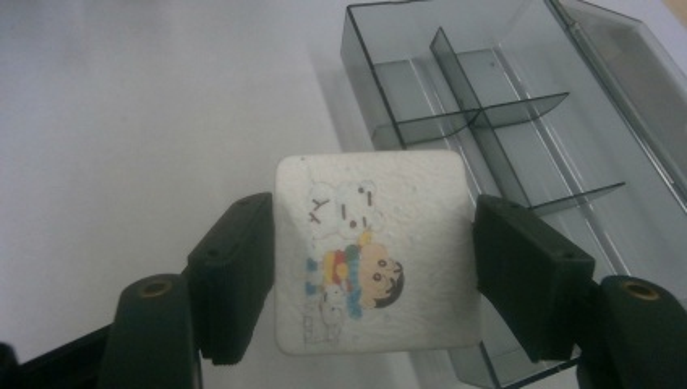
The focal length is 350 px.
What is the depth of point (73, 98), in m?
0.188
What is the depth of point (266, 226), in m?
0.087
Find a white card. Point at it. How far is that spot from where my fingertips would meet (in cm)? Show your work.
Where the fingertips would meet: pixel (370, 215), depth ≈ 11.2 cm
White card: pixel (375, 284), depth ≈ 8.8 cm
Ahead = object depth - fingertip depth = 8.8 - 11.2 = -2.4 cm
Right of the fingertips ≈ -0.1 cm
Down from the fingertips ≈ 1.6 cm
Distance = √(ahead² + right² + down²) = √((-2.4)² + (-0.1)² + 1.6²) = 2.9 cm
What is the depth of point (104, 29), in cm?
20.7
